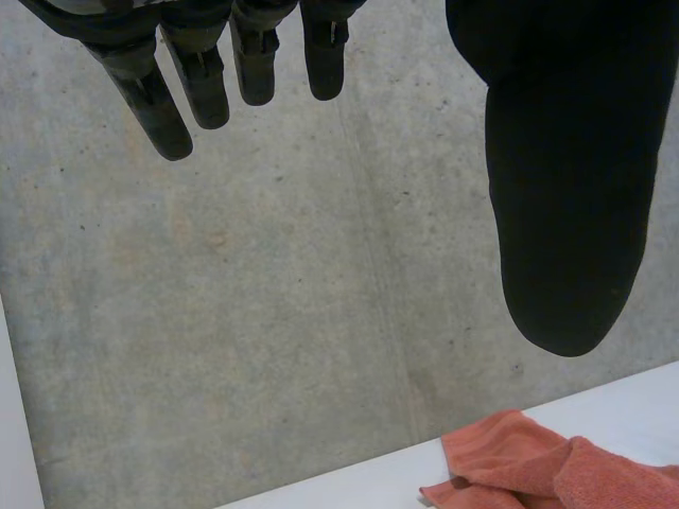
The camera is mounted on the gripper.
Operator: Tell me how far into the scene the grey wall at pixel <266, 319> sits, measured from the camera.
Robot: 675 mm
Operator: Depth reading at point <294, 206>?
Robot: 691 mm
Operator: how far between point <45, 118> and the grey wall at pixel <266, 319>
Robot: 460 mm
